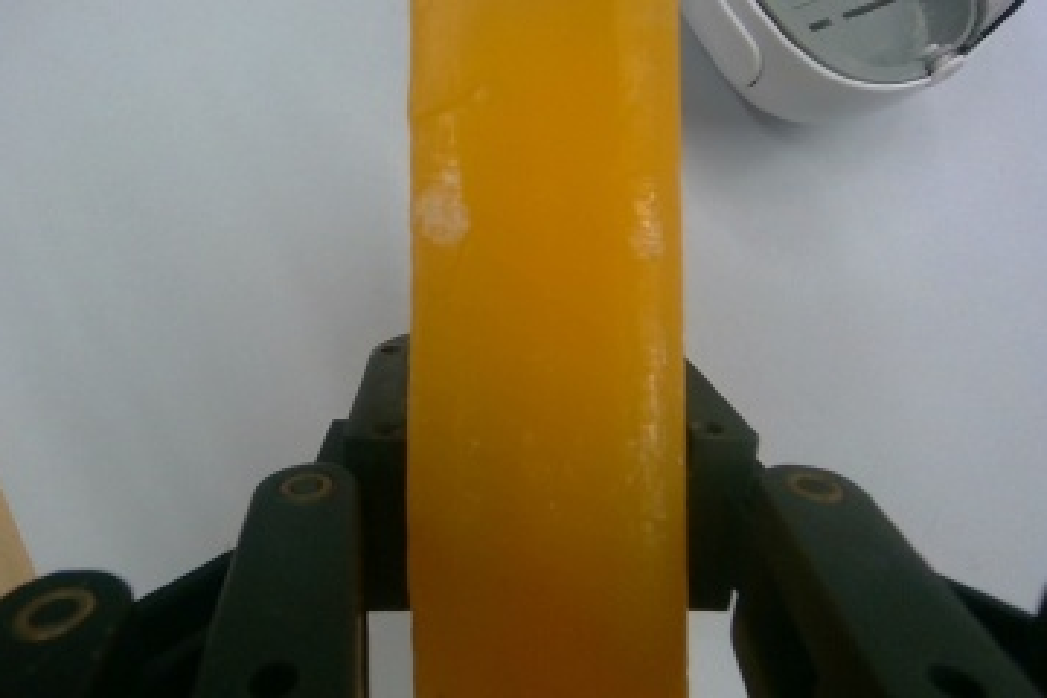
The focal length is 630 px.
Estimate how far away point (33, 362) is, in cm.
21.2
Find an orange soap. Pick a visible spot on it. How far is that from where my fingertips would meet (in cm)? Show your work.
Where the fingertips would meet: at (517, 385), depth ≈ 11.2 cm
Orange soap: at (548, 399), depth ≈ 6.9 cm
Ahead = object depth - fingertip depth = 6.9 - 11.2 = -4.3 cm
Right of the fingertips ≈ 0.0 cm
Down from the fingertips ≈ -0.1 cm
Distance = √(ahead² + right² + down²) = √((-4.3)² + 0.0² + (-0.1)²) = 4.3 cm
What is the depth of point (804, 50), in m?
0.17
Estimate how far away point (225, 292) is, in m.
0.21
